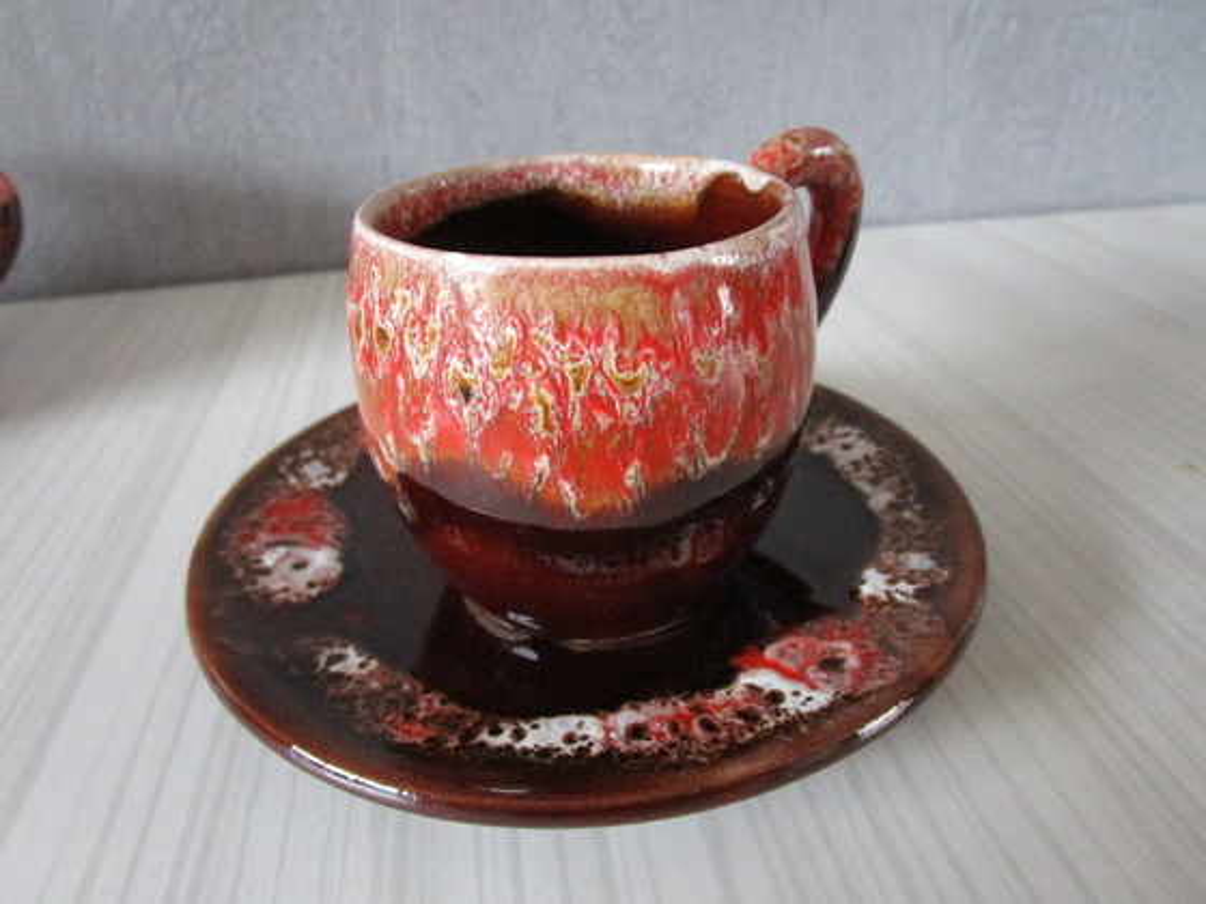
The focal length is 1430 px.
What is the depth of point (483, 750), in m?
0.206
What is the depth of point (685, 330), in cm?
20.8
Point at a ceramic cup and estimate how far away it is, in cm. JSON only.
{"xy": [597, 371], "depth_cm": 20.7}
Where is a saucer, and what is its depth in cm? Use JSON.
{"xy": [563, 711], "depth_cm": 21.5}
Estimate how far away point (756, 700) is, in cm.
21.2
